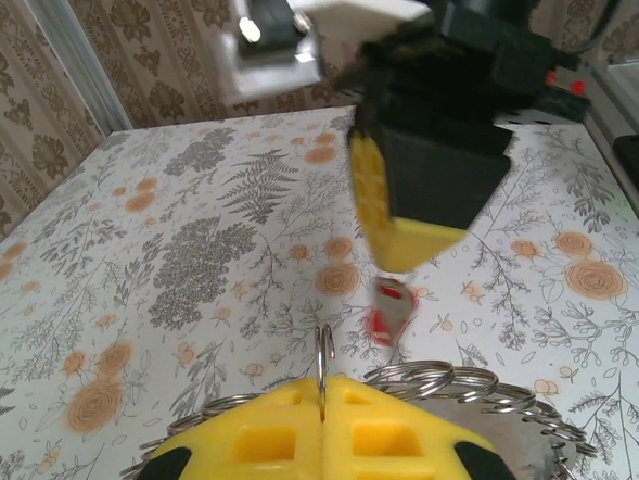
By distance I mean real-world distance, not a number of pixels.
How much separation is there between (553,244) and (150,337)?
357 mm

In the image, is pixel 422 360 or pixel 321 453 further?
pixel 422 360

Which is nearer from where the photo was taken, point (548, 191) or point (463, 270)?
point (463, 270)

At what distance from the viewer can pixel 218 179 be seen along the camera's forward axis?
544 mm

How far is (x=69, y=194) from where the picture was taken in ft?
1.947

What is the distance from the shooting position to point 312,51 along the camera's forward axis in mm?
151

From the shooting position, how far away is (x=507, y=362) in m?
0.290

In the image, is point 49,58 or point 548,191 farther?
point 49,58

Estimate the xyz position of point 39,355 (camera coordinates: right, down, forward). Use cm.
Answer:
(-25.4, 10.5, 37.5)

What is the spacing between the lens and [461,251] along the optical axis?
0.374m

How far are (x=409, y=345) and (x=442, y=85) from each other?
205mm

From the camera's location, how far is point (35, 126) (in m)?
0.631

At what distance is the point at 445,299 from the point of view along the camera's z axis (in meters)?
0.339

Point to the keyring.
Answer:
[473, 389]

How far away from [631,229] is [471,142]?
0.274m

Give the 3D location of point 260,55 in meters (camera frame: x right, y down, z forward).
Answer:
(-0.020, -0.063, 0.145)

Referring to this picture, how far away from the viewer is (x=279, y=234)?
0.439 metres

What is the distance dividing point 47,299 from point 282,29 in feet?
1.370
